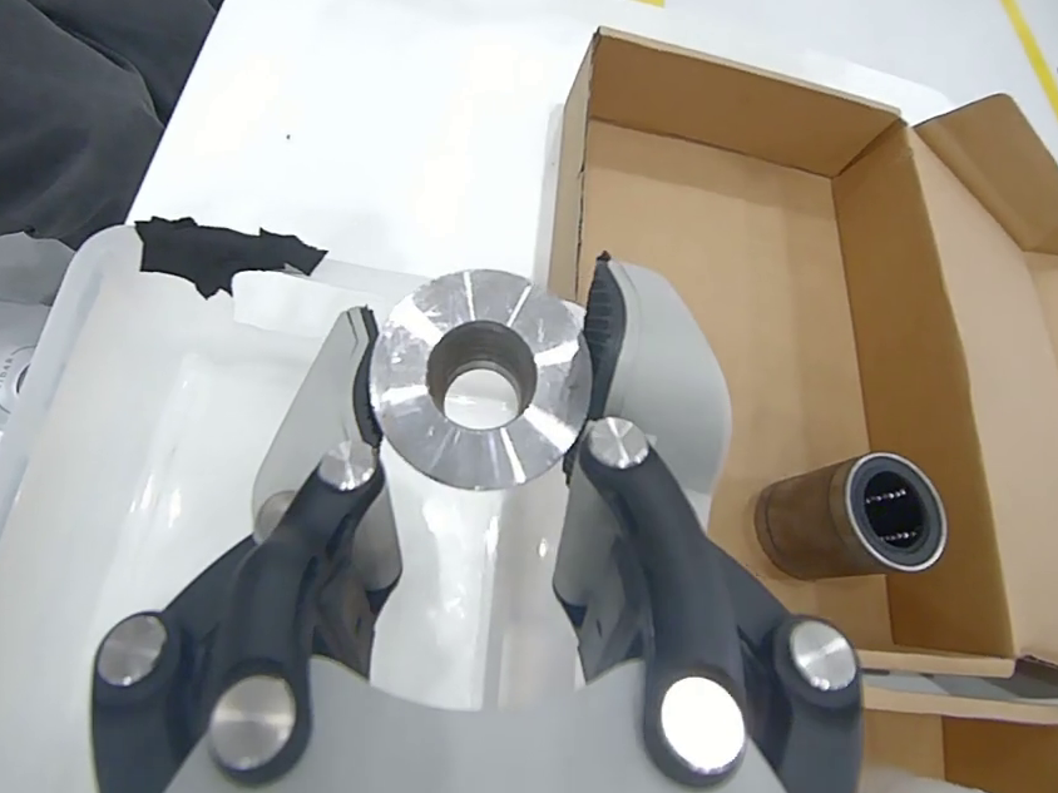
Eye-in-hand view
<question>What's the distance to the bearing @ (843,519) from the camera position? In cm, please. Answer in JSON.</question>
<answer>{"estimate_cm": 25.3}</answer>
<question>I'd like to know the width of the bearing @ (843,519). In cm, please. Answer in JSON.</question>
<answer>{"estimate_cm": 5.2}</answer>
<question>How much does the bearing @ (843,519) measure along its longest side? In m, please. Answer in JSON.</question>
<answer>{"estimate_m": 0.086}</answer>
